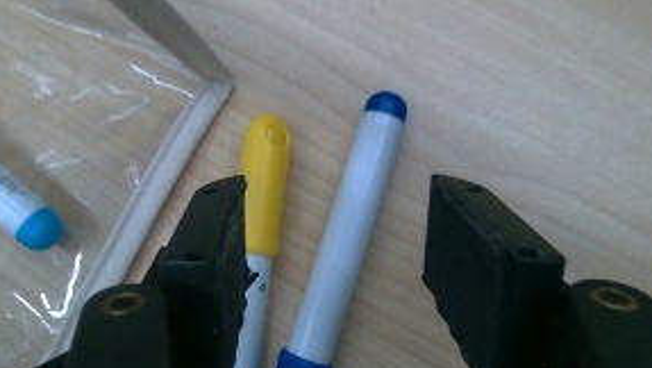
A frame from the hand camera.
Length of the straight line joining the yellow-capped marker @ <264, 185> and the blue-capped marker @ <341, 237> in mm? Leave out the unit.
30

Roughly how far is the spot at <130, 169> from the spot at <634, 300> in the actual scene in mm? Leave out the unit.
155

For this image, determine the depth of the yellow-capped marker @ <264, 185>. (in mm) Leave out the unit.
159

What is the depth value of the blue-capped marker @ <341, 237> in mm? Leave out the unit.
156

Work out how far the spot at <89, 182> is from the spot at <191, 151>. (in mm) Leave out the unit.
40

